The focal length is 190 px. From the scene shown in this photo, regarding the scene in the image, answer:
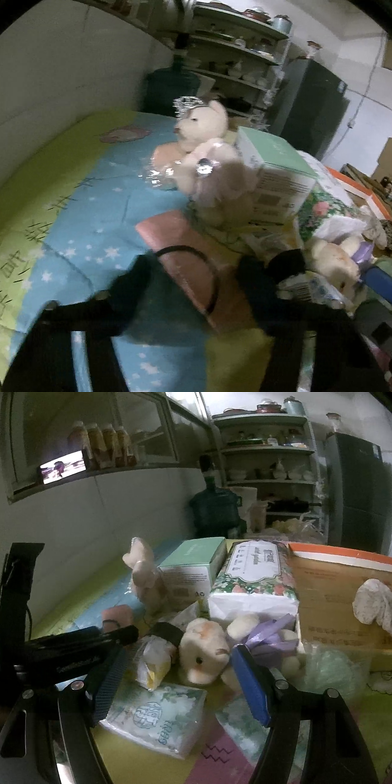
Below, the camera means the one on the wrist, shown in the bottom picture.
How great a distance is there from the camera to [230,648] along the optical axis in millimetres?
133

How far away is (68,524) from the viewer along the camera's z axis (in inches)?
13.69

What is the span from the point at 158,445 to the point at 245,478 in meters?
1.14

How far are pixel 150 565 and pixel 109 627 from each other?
9.2cm

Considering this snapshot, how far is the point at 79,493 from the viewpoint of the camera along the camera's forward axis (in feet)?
1.18

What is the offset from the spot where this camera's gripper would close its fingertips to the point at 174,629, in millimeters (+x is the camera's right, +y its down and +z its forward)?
(-11, -5, 40)

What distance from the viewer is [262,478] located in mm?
1590

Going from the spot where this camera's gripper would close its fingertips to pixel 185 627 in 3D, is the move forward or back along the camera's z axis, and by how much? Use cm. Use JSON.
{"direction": "forward", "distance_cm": 4.6}

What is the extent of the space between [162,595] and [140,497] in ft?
1.68

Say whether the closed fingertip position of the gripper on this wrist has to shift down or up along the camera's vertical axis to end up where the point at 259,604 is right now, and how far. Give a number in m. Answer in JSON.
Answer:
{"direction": "up", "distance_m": 0.030}

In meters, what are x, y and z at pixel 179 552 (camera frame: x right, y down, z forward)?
(-0.021, -0.045, 0.233)

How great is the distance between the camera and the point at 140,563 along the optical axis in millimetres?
222

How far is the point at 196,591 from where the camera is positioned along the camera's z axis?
21.0cm

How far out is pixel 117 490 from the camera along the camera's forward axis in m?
0.48

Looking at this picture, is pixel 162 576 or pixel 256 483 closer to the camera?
pixel 162 576

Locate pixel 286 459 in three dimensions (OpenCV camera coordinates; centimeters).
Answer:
(98.9, -137.4, 145.4)

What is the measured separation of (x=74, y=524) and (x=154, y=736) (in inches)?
18.09

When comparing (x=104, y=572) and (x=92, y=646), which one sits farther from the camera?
(x=104, y=572)

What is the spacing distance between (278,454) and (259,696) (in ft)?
7.23

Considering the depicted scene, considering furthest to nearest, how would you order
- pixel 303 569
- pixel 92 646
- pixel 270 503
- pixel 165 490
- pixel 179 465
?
pixel 270 503 → pixel 179 465 → pixel 165 490 → pixel 303 569 → pixel 92 646

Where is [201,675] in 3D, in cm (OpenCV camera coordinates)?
(0.5, 6.8, 13.5)

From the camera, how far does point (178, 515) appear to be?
0.86 metres

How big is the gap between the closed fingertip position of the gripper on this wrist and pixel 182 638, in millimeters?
30

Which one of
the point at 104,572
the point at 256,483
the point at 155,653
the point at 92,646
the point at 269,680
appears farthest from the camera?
the point at 256,483

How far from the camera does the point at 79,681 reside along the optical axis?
6.5 cm

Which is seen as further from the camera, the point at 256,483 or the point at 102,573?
the point at 256,483

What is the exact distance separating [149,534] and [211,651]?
603 millimetres
